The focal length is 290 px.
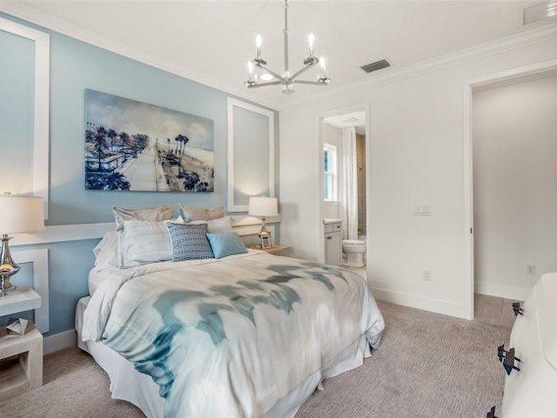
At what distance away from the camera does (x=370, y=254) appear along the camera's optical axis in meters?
3.59

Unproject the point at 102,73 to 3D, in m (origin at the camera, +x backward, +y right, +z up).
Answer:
(-2.74, -1.60, 1.24)

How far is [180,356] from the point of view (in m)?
1.33

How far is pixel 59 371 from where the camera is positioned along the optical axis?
2151 millimetres

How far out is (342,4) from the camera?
222 cm

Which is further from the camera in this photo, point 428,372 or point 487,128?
point 487,128

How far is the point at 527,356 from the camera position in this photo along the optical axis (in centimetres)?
80

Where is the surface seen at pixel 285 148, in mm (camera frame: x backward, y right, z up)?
(-4487, 123, 930)

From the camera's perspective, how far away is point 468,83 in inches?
114

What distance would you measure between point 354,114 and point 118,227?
13.9 feet

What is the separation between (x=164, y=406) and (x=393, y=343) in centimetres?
185

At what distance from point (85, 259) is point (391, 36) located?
3.39 metres

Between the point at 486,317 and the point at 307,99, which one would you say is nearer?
the point at 486,317

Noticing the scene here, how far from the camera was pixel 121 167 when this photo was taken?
282 centimetres

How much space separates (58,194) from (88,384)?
58.3 inches

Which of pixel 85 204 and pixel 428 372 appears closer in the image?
pixel 428 372

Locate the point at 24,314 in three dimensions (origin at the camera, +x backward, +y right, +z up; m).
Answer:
(-2.34, -1.96, -0.81)

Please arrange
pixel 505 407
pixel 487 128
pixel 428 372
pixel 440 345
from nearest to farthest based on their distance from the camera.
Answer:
pixel 505 407
pixel 428 372
pixel 440 345
pixel 487 128

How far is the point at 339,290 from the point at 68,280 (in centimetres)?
224

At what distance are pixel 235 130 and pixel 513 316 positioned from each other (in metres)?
3.85

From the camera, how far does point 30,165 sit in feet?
7.77

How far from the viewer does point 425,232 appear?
10.5ft

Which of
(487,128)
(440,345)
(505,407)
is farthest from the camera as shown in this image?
(487,128)
